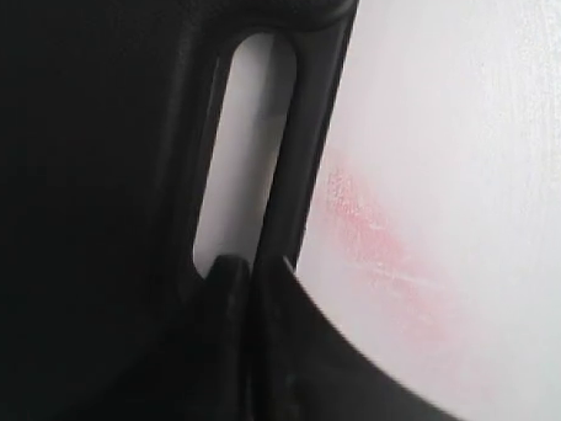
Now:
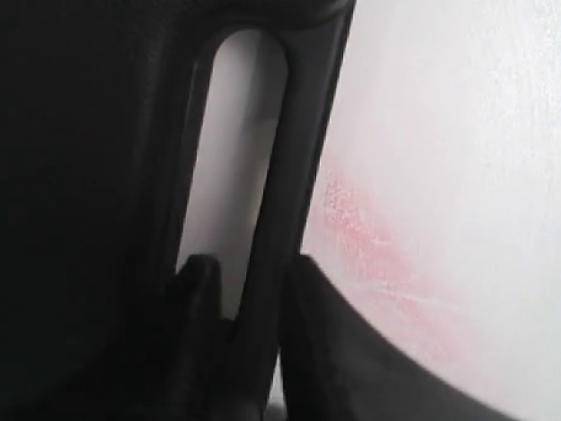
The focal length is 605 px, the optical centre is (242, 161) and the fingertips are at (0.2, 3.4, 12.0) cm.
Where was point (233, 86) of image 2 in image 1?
[248, 84]
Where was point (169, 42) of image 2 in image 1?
[196, 39]
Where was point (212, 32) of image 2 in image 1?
[232, 34]
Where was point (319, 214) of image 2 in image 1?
[322, 201]
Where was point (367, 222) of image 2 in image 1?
[365, 208]
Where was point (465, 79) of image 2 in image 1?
[454, 82]
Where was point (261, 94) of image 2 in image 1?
[273, 90]
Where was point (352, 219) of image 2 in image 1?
[352, 206]
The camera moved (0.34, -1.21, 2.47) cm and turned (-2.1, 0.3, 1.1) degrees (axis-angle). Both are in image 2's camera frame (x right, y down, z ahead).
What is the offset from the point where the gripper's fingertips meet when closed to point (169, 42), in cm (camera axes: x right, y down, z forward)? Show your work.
Match in image 1: (196, 39)
Lens distortion: small
With the camera's turn undone = (196, 39) rotated by (2.1, -0.3, -1.1) degrees = (190, 17)
Disparity in y = 17 - 42 = -25 px
Pixels from centre = 17 - 161 = -144 px
Depth = (focal length * move down - pixels from centre * move ahead) / disparity = (605 * (-1.21) - (-144) * 2.47) / (-25) = (-732.05 - (-355.68)) / (-25) = -376.37 / (-25) = 15.1 cm
Right of the camera = (x - centre x) * depth / focal length = (169 - 242) * 15.1 / 605 = -1.8 cm
Down from the camera = (y - centre y) * depth / focal length = (42 - 161) * 15.1 / 605 = -3.0 cm
From the fingertips = (right, down, depth) - fingertips = (-1.8, -3.0, 15.1) - (0.2, 3.4, 12.0) = (-2.0, -6.4, 3.1) cm
If I closed now, would that point be between the fingertips? no
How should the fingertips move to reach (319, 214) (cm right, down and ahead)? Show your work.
Match in image 1: (322, 201)
Lens distortion: small
With the camera's turn undone = (322, 201) rotated by (2.1, -0.3, -1.1) degrees = (319, 177)
Disparity in y = 177 - 214 = -37 px
Pixels from centre = 177 - 161 = 16 px
Depth = (focal length * move down - pixels from centre * move ahead) / disparity = (605 * (-1.21) - 16 * 2.47) / (-37) = (-732.05 - 39.52) / (-37) = -771.57 / (-37) = 20.9 cm
Right of the camera = (x - centre x) * depth / focal length = (319 - 242) * 20.9 / 605 = 2.7 cm
Down from the camera = (y - centre y) * depth / focal length = (214 - 161) * 20.9 / 605 = 1.8 cm
From the fingertips = (right, down, depth) - fingertips = (2.7, 1.8, 20.9) - (0.2, 3.4, 12.0) = (2.5, -1.6, 8.9) cm
If I closed now, would that point be between the fingertips? no
